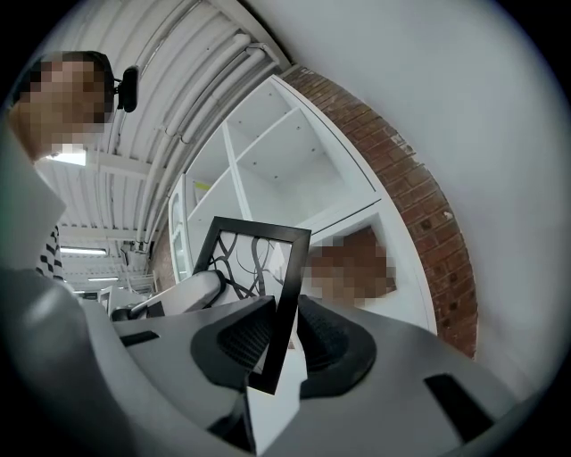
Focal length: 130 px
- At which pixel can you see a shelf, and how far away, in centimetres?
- 268,170, 48.9 centimeters
